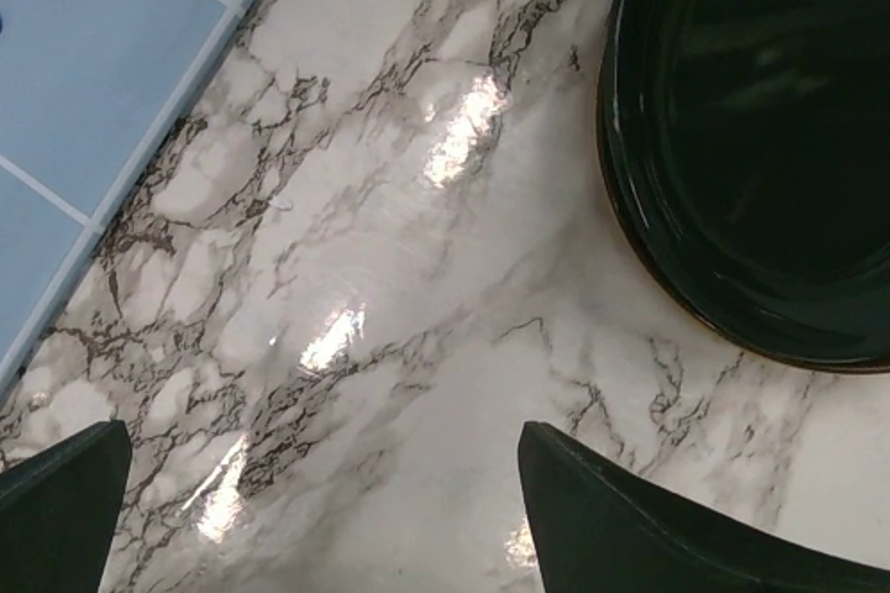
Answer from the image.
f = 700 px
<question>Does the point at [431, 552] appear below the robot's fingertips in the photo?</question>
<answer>Yes.</answer>
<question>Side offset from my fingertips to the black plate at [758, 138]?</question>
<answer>Seen from the wrist camera, the black plate is offset from the fingertips by 0.130 m right.</answer>
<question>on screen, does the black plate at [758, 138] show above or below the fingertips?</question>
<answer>The black plate at [758, 138] appears above the fingertips in the image.</answer>
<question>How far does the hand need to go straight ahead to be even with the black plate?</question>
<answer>The forward offset of the black plate from the gripper's fingertips along the approach axis is 0.103 m.</answer>
